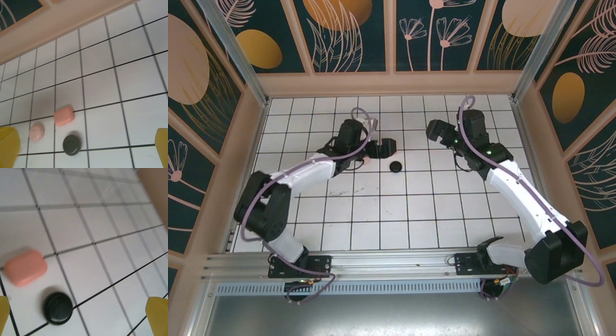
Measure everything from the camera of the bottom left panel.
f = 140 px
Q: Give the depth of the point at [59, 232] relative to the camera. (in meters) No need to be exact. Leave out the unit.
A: 0.28
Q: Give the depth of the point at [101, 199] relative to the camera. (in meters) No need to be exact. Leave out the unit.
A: 0.40
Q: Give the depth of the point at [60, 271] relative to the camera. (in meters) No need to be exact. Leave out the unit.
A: 0.25
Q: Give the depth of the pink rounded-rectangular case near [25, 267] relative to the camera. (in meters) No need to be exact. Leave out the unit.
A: 0.20
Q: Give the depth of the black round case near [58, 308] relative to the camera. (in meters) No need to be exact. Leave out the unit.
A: 0.20
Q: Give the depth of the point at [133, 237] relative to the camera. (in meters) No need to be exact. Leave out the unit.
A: 0.42
